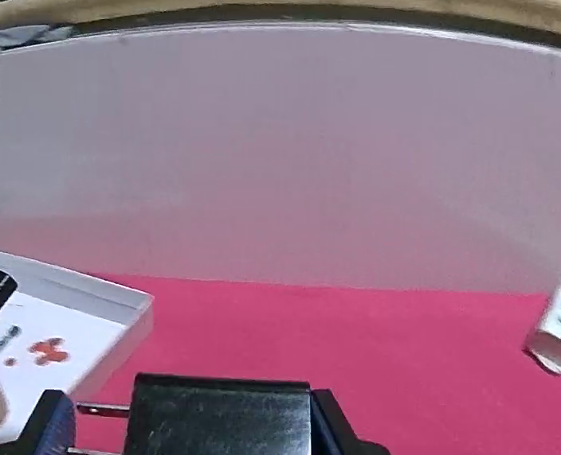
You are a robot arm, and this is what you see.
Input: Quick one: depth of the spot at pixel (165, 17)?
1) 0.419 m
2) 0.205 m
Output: 1
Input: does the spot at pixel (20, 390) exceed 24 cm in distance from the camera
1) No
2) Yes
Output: 2
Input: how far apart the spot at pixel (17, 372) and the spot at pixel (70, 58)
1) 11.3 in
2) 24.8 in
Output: 1
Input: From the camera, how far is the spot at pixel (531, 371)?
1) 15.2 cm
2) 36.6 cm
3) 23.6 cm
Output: 2
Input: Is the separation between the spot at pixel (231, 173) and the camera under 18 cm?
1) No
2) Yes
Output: 1
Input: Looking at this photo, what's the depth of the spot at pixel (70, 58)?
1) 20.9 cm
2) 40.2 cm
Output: 2
